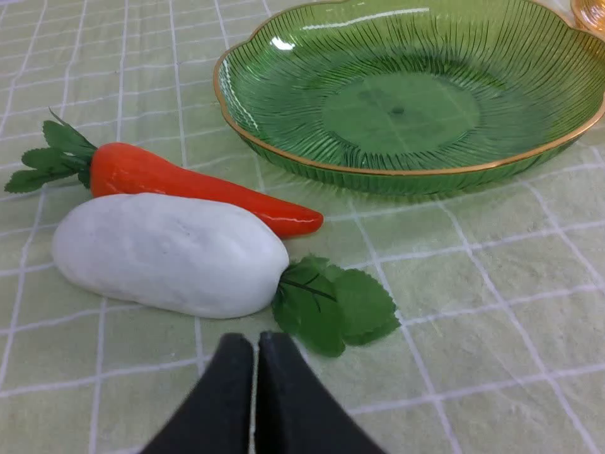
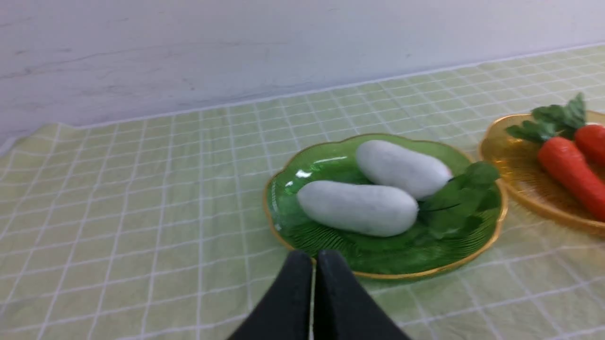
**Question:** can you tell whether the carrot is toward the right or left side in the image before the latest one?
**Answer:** left

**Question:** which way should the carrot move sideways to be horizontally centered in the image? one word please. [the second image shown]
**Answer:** left

